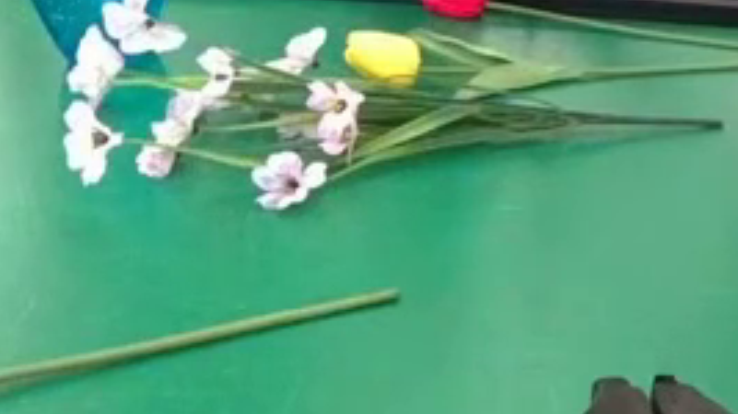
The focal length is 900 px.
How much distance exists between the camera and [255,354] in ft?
1.13

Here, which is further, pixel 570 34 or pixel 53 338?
pixel 570 34

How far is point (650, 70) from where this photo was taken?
0.60 m

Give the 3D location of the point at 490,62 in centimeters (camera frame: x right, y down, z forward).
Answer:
(7.9, -9.3, 58.0)

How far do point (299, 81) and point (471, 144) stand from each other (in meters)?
0.10

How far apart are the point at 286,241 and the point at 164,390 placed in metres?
0.10

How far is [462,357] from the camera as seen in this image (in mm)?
337

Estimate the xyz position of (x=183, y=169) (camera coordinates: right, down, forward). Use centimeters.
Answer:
(-8.7, -1.7, 47.0)

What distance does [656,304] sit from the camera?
361mm

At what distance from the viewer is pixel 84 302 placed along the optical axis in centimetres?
37.5

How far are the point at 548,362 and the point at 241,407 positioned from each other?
0.362ft

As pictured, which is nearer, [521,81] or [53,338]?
[53,338]

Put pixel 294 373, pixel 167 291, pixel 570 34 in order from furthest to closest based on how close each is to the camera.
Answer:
1. pixel 570 34
2. pixel 167 291
3. pixel 294 373

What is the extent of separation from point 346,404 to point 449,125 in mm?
224

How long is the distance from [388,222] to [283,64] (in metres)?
0.12

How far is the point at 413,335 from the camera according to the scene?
350 millimetres

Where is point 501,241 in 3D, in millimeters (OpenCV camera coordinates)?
(61, 16, 409)

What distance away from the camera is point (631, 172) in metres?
0.47

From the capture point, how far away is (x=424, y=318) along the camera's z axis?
0.36 m

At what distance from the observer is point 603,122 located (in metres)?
0.52

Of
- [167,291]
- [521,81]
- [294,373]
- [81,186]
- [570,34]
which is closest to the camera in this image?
[294,373]

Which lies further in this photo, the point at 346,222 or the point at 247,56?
the point at 247,56

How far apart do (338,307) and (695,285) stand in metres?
0.15
